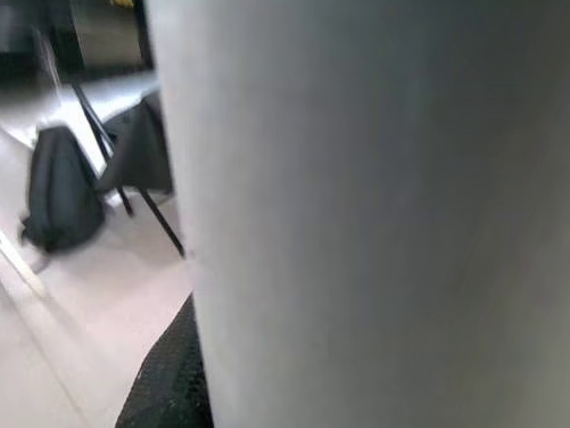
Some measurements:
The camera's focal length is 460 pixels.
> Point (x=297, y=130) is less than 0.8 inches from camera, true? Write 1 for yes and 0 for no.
0
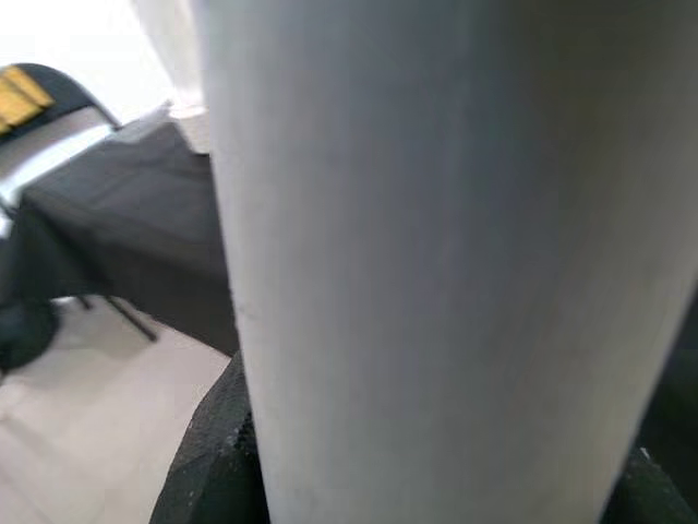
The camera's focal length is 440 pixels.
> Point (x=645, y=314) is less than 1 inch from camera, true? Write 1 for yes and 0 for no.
0
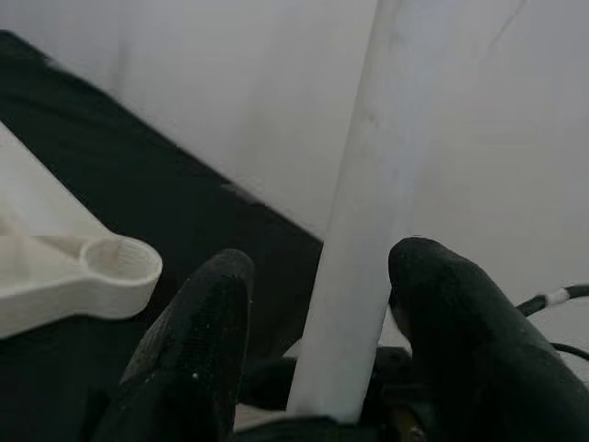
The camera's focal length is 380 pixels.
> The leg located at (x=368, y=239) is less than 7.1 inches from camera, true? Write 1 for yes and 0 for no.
1
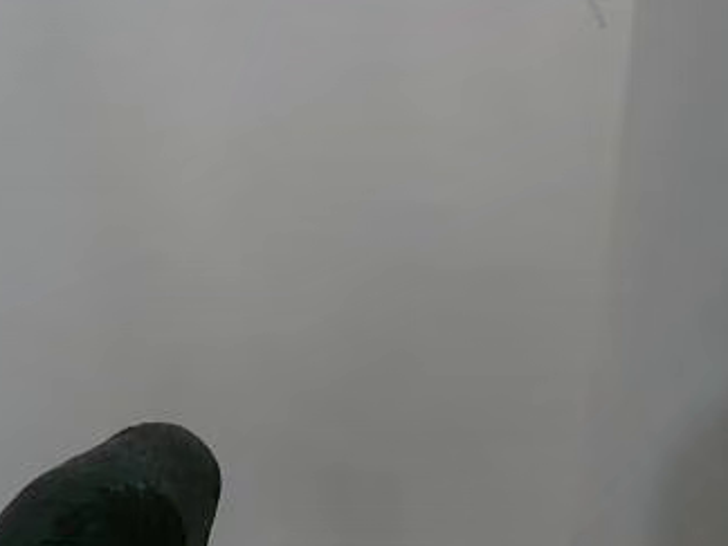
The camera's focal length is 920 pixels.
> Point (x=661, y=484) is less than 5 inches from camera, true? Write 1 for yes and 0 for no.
1
